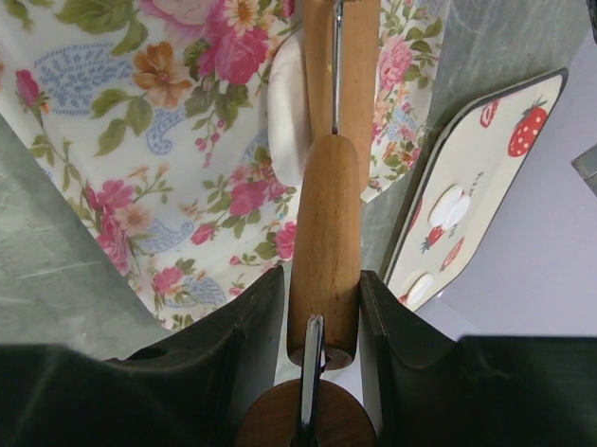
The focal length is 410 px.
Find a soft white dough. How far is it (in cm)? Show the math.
Position in the image: (283, 103)
Opposite edges: (283, 43), (292, 186)
Apparent size = √((292 - 283)² + (186 - 43)²) = 143 px
True size ≈ 7.5 cm
Distance = focal length · true size / apparent size = 410 · 7.5 / 143 = 21.5 cm
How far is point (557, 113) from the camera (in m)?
0.541
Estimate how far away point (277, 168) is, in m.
0.219
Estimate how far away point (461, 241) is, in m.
0.625
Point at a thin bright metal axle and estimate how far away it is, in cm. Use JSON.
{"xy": [336, 57], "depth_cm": 16.4}
